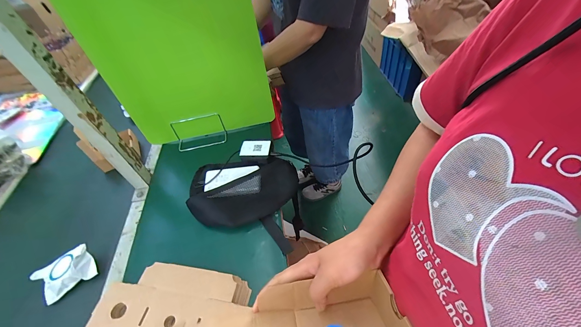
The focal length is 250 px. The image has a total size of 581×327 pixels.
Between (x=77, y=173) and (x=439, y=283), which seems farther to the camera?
(x=77, y=173)

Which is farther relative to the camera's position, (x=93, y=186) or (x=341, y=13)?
(x=93, y=186)

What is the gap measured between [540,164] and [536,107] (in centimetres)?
3.8

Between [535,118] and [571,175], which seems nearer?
[571,175]

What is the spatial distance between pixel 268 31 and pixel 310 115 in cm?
37.3

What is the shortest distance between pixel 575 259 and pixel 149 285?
23.48 inches

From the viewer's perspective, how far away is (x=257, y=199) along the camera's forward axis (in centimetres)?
58.6

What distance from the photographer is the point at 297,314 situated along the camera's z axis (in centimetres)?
32.2

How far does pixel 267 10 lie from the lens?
96.2 centimetres

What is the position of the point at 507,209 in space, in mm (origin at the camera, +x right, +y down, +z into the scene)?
(145, 31, 169)

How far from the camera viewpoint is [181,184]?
75.9cm

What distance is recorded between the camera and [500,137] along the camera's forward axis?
0.589 ft

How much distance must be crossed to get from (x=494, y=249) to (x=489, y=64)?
6.19 inches

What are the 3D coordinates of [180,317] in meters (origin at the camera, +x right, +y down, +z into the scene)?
(-0.199, 0.279, 0.461)

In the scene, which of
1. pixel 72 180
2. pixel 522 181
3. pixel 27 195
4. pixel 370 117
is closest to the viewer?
pixel 522 181

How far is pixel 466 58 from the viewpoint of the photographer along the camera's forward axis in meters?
0.26

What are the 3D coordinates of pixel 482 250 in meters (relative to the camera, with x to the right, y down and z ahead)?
(0.135, 0.061, 0.178)

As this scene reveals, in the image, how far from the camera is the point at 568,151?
5.68 inches

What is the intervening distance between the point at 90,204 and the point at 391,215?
4.072 feet

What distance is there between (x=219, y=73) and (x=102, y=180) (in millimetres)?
886

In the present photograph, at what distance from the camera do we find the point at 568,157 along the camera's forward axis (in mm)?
144

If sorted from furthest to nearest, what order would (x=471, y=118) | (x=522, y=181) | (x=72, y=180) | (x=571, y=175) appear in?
1. (x=72, y=180)
2. (x=471, y=118)
3. (x=522, y=181)
4. (x=571, y=175)

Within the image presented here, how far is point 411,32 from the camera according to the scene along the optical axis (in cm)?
141.9
